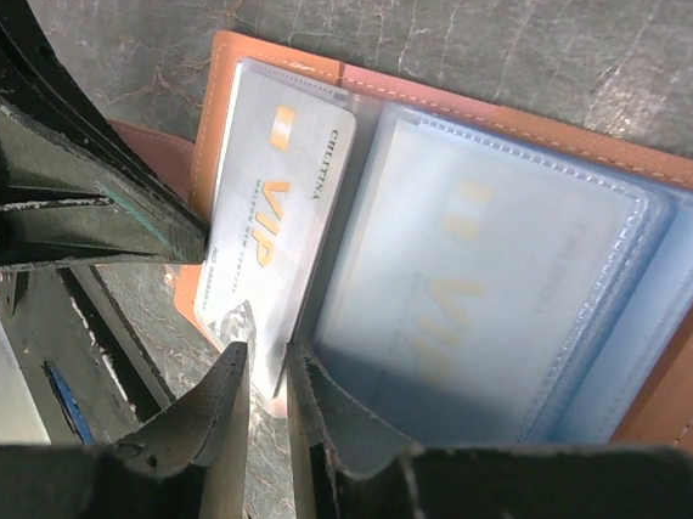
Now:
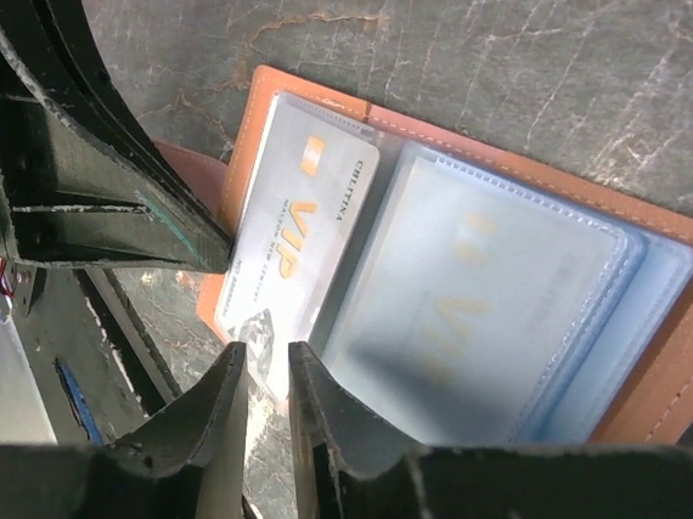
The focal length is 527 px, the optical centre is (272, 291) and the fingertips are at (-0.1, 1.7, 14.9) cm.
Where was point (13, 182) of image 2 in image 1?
out of view
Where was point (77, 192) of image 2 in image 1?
[31, 186]
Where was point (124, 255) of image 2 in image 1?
[91, 251]
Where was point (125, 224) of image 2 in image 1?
[88, 217]
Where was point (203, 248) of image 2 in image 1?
[176, 238]
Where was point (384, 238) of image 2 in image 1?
[369, 216]
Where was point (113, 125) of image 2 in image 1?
[63, 109]
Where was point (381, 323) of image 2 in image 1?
[370, 311]
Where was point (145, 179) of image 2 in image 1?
[104, 167]
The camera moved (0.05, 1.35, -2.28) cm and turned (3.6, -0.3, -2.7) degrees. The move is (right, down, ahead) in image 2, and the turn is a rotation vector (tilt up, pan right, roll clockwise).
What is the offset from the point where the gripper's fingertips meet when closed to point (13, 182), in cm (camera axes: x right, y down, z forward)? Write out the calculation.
Same point in image 1: out of view, so can't triangulate
Depth ≈ 18.5 cm
Right of the camera = (x - centre x) × depth / focal length = (13 - 272) × 18.5 / 527 = -9.1 cm
Down from the camera = (y - centre y) × depth / focal length = (182 - 291) × 18.5 / 527 = -3.8 cm
From the fingertips = (right, down, depth) - fingertips = (-9.1, -3.8, 18.5) - (-0.1, 1.7, 14.9) = (-9.0, -5.5, 3.6) cm
Between the fingers? no
